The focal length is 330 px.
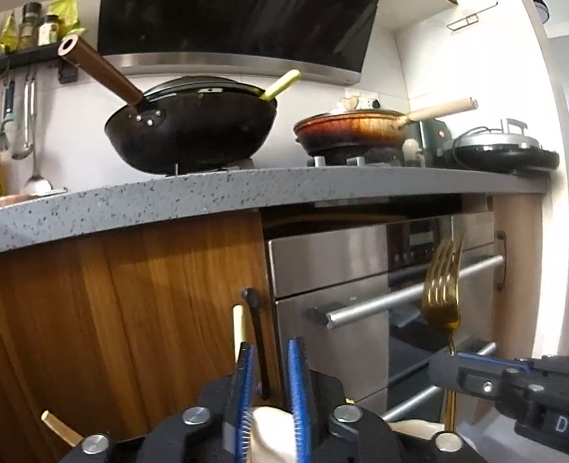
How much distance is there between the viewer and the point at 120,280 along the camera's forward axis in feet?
1.04

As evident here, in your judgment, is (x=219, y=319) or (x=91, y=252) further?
(x=219, y=319)

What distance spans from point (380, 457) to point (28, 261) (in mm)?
355

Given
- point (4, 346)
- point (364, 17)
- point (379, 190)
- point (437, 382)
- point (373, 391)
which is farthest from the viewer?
point (364, 17)

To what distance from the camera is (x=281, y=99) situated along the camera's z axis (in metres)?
1.05

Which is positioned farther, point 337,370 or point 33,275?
point 337,370

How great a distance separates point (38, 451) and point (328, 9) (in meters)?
1.28

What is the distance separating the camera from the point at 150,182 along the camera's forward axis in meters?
0.31

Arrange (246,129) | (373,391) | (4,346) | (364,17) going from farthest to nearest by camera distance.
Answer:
(364,17), (246,129), (373,391), (4,346)

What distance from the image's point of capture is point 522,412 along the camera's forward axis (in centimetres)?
8.3

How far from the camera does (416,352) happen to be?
55.1 centimetres

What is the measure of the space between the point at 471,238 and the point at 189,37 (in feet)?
2.90

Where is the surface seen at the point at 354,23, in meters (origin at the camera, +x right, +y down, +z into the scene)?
(0.247, -0.731, 0.974)

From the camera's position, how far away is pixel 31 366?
26.3 cm

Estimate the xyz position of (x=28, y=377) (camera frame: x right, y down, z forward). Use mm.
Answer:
(-287, 153, 260)

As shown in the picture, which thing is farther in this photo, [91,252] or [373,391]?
[373,391]

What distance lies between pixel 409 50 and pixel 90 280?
150.6cm

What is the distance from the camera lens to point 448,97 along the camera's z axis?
1147mm

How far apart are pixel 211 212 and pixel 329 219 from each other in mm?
217

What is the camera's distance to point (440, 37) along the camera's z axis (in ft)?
3.59

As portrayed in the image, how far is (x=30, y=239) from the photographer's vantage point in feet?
0.82

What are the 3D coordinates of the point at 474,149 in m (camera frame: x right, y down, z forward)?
(0.520, -0.239, 0.782)

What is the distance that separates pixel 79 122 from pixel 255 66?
1.805ft
